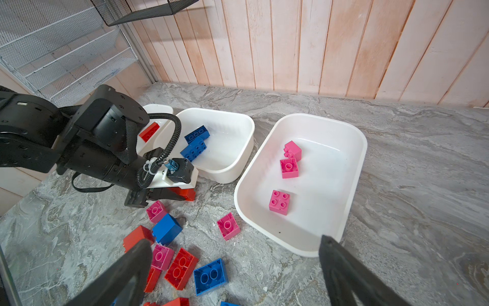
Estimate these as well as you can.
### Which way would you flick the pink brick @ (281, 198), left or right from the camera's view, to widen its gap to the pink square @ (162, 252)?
right

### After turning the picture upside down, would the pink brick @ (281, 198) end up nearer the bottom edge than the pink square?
yes

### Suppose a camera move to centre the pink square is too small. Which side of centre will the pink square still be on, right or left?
left

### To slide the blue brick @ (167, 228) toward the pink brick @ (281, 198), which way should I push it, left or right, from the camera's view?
right

